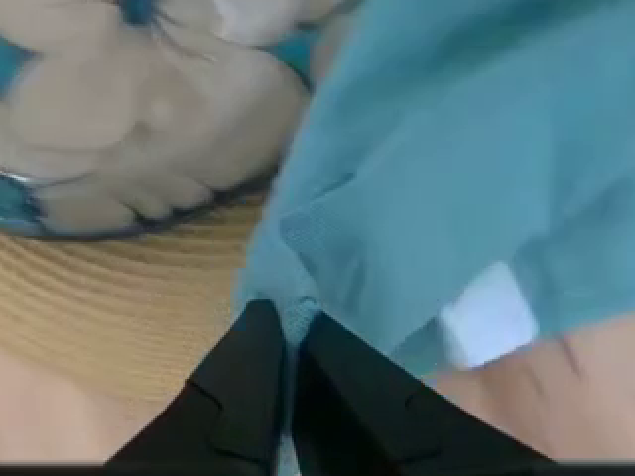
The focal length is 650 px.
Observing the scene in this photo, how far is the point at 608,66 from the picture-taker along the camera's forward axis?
0.201 m

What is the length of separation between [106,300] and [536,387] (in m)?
0.146

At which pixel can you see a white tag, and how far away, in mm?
(493, 312), 210 mm

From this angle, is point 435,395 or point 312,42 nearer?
point 435,395

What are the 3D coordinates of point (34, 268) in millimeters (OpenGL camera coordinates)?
(-102, -11, -219)

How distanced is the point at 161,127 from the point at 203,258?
47mm

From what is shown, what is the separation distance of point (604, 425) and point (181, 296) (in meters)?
0.143

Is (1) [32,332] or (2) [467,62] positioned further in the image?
(1) [32,332]

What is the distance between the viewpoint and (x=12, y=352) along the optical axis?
0.720 ft

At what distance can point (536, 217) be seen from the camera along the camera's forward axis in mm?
201

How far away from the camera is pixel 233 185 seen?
0.195m

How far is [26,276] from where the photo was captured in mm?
219

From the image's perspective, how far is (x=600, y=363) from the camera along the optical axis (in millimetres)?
222

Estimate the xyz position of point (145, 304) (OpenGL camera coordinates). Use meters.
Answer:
(-0.060, -0.023, -0.219)

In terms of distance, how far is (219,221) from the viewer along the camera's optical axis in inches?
8.59

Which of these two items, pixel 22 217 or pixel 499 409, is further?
pixel 499 409

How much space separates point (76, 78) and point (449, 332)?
0.149 m

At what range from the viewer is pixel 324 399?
0.080 m
